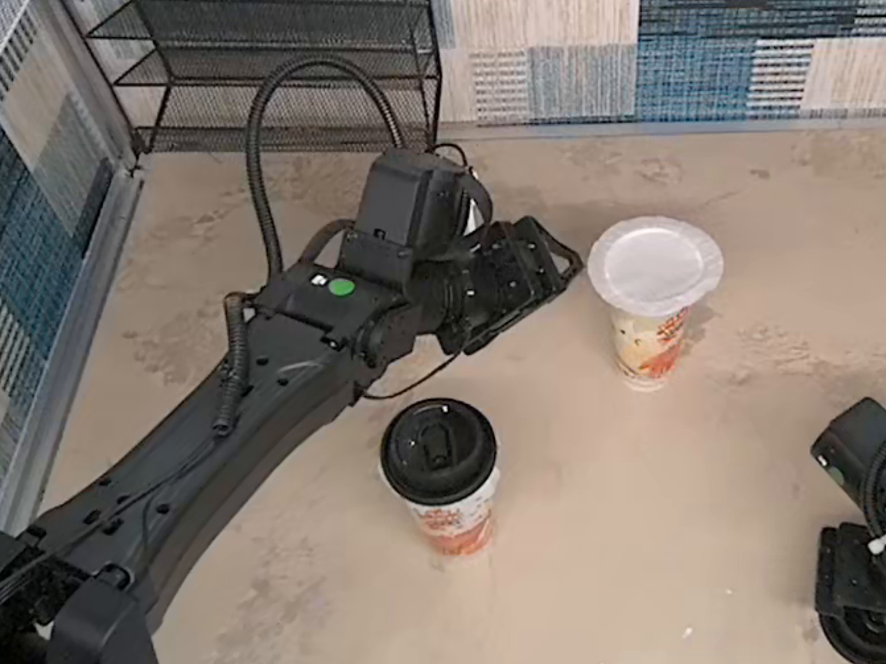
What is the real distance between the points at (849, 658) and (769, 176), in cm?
55.0
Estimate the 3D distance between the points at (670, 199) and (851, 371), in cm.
28.2
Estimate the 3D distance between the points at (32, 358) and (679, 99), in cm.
79.0
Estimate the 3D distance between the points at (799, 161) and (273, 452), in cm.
81.9
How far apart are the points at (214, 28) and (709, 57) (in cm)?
57.8
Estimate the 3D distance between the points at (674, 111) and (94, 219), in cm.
72.1
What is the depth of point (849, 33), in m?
1.185
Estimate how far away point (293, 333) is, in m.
0.572
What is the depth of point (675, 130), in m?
1.262
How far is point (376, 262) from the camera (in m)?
0.642
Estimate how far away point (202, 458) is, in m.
0.497
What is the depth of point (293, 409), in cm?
54.2
